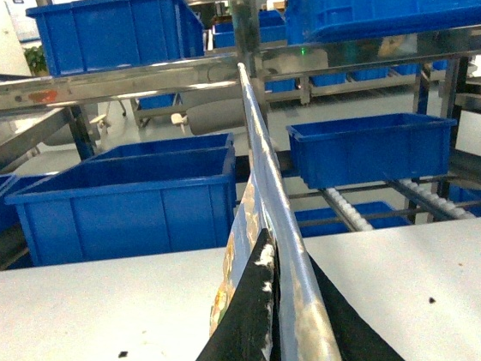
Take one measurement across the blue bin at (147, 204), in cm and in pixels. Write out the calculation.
Physical span ≈ 44.1 cm
Edge pixels: (21, 218), (230, 196)
Apparent span = √((230 − 21)² + (218 − 196)²) = 210 px
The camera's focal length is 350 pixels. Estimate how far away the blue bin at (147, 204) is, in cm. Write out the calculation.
Distance from the camera = focal length × physical span ÷ apparent span = 350 × 44.1 ÷ 210 = 73.5 cm
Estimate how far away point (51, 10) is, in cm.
76.1
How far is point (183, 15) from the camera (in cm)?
82.5
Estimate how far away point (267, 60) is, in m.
0.53
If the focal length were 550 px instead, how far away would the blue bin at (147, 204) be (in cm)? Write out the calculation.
Distance from the camera = focal length × physical span ÷ apparent span = 550 × 44.1 ÷ 210 = 115.5 cm
